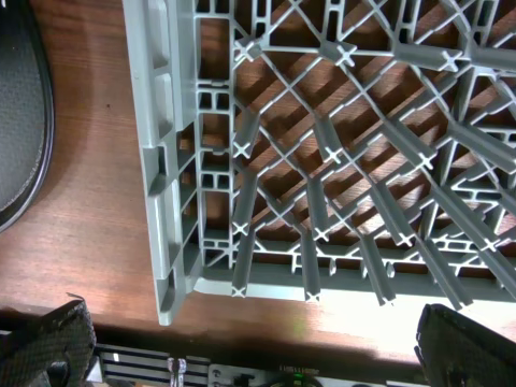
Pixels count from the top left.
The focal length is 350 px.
From the end effector fingertips to the serving tray at pixel <2, 74> it is 31.6 cm.
